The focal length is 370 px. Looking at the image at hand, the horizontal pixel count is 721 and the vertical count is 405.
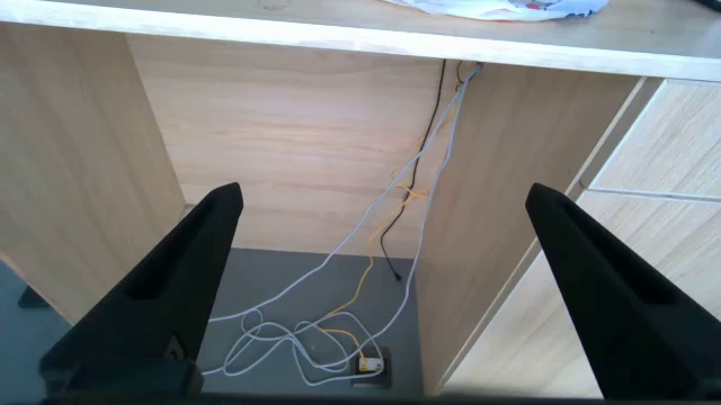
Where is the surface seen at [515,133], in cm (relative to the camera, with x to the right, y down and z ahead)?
(23.5, -12.2, 58.8)

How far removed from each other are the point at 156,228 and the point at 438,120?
751 millimetres

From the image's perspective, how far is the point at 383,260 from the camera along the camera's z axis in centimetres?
128.3

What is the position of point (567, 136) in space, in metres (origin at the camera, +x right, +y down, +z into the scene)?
(0.240, -0.090, 0.449)

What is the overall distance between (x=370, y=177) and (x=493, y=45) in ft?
2.52

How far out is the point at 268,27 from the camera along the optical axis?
0.28m

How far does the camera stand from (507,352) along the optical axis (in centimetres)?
72.4

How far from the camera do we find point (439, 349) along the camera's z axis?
91.6cm

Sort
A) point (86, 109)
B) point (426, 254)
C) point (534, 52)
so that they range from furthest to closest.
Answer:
1. point (426, 254)
2. point (86, 109)
3. point (534, 52)

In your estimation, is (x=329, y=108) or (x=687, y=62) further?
(x=329, y=108)

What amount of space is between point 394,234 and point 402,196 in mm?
167

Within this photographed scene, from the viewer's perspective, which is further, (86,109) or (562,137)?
(86,109)

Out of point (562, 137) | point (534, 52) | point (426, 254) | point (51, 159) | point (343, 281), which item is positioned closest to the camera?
point (534, 52)

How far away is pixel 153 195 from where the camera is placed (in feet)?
3.13

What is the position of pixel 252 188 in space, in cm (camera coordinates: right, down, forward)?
(-31.1, -7.0, 109.5)

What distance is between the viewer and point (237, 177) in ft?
3.54

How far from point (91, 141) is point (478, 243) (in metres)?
0.76

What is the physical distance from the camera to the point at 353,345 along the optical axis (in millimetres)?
1108

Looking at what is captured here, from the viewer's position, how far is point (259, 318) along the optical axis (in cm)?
114.0

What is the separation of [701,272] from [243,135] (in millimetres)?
911

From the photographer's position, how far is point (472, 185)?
2.505ft

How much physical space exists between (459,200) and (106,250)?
0.75 m
